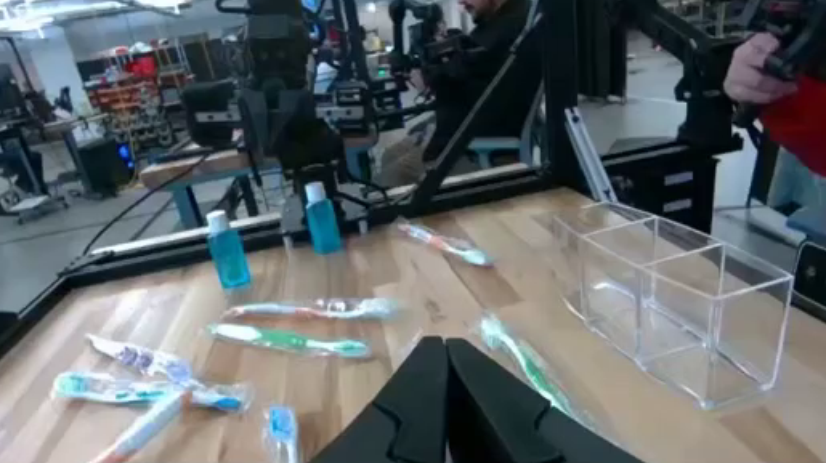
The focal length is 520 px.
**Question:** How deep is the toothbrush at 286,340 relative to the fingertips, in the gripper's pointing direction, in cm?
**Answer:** 33.4

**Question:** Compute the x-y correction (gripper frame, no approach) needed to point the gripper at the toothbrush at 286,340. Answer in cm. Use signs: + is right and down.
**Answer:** [-11.8, 16.0]

